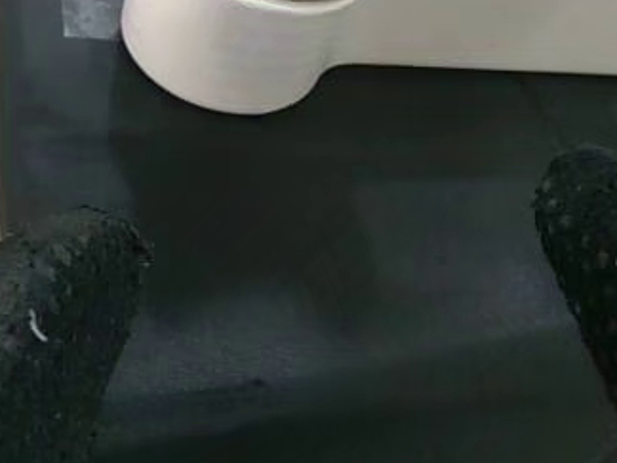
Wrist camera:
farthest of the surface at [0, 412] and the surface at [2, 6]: The surface at [2, 6]
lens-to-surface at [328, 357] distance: 0.178 metres
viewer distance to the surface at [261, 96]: 0.203 metres
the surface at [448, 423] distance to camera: 0.194 metres
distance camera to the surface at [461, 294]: 0.201 metres
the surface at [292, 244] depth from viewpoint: 0.192 metres
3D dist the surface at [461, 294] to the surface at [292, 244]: 0.046 metres
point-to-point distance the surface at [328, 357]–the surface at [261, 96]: 0.070 metres
